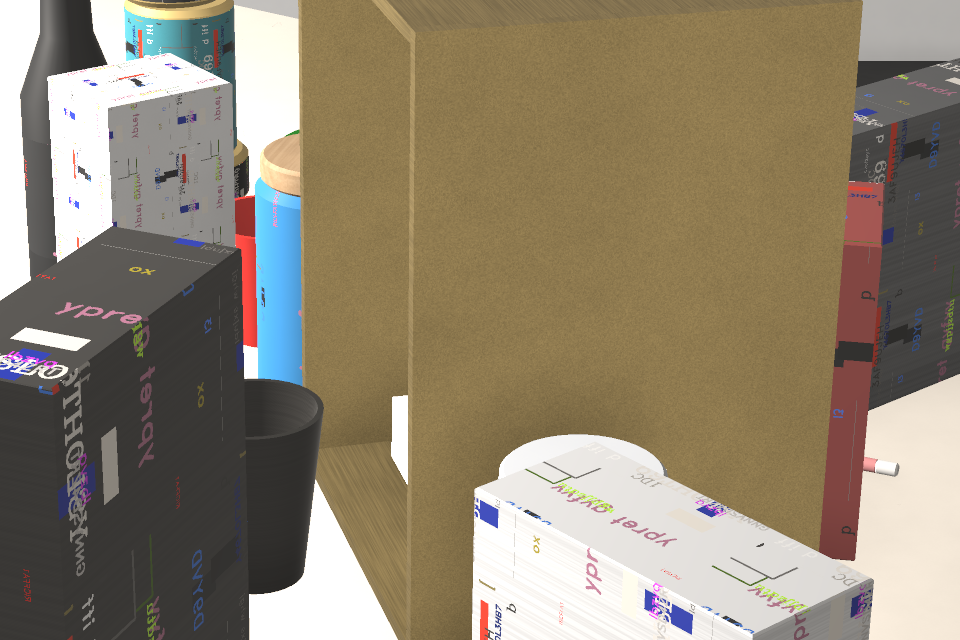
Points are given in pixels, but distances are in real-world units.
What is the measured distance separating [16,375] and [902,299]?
645 mm

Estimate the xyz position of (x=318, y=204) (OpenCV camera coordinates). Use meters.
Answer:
(-0.086, -0.061, 1.360)

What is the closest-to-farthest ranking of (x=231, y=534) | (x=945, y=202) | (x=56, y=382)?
(x=56, y=382), (x=231, y=534), (x=945, y=202)

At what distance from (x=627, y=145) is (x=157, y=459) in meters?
0.254

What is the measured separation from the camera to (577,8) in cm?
113.7

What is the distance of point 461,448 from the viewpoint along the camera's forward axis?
3.887ft

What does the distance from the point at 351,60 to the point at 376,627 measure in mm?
297

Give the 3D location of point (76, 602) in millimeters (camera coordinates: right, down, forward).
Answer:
(-162, 114, 1030)

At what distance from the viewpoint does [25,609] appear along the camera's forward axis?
102.9 centimetres

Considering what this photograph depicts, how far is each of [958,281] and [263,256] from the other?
40.9 cm

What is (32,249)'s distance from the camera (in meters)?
1.588

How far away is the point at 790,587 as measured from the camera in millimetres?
879

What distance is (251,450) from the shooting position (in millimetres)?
1240

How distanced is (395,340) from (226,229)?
4.62 inches

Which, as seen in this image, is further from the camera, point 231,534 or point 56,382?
point 231,534

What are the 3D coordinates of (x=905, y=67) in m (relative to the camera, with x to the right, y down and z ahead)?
(0.744, -0.441, 4.479)

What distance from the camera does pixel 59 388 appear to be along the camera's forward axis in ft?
3.240

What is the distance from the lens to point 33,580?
3.352 feet

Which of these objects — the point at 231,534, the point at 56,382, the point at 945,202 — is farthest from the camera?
the point at 945,202

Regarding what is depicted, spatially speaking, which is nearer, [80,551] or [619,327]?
[80,551]

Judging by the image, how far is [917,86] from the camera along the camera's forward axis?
1482 mm

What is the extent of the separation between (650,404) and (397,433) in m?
0.224
